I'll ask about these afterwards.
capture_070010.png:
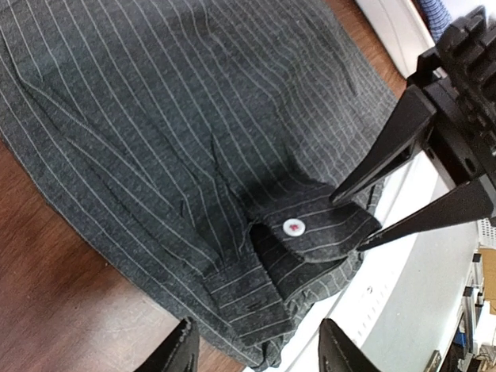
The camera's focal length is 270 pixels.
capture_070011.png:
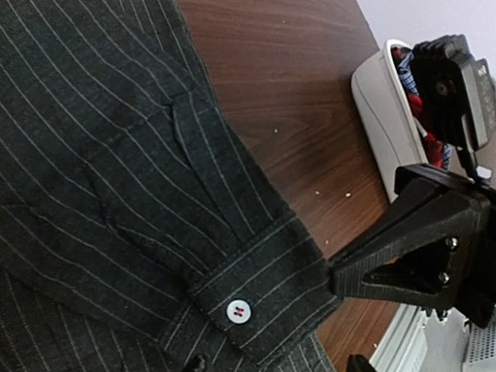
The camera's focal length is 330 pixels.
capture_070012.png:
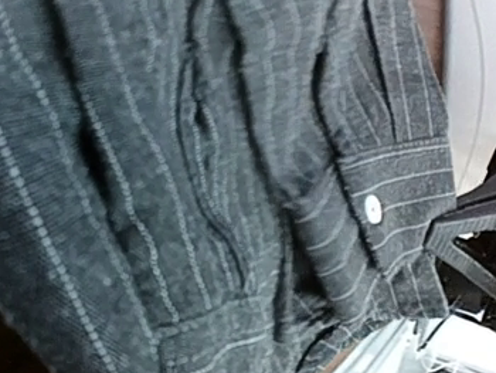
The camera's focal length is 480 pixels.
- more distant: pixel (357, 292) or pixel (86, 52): Pixel (357, 292)
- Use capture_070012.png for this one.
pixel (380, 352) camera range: 0.403 m
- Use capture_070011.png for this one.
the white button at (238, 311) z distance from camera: 0.145 m
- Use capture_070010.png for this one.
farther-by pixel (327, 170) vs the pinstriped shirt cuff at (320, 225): 0.090 m
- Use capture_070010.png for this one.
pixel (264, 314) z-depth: 0.150 m
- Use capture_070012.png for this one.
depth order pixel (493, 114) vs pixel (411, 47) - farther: Pixel (493, 114)
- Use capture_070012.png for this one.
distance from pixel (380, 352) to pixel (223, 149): 0.333 m
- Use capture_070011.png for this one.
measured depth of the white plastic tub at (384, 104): 0.386 m
